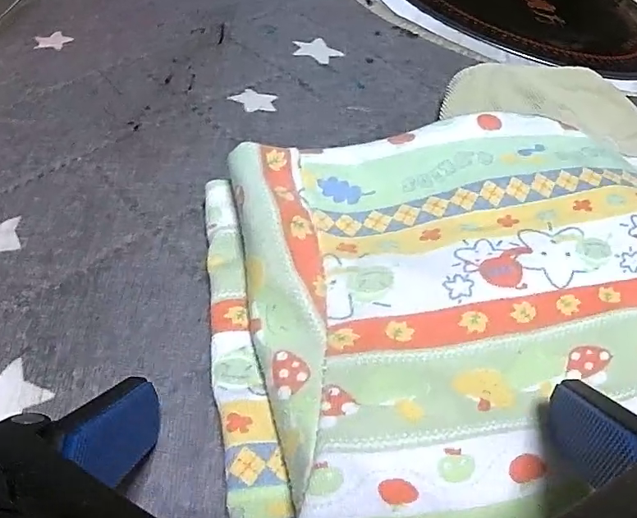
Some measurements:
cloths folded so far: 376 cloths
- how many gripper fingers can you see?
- there are two gripper fingers in view.
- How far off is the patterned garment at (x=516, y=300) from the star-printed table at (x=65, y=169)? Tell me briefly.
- Around 171 mm.
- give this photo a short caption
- gripper reaching for a colorful patterned cloth
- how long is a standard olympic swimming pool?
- an olympic swimming pool is 50 meters long.
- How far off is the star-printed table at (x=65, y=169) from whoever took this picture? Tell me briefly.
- It's 222 mm away.
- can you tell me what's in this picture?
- a folded, colorful striped cloth with mushrooms and apples printed on it lies on a grey surface with white stars, with two blue-padded gripper fingers in front.
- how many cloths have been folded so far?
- 376 cloths
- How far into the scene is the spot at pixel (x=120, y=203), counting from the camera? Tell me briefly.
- Maybe 212 mm.
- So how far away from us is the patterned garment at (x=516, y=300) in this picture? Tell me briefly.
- I'd say 173 mm.
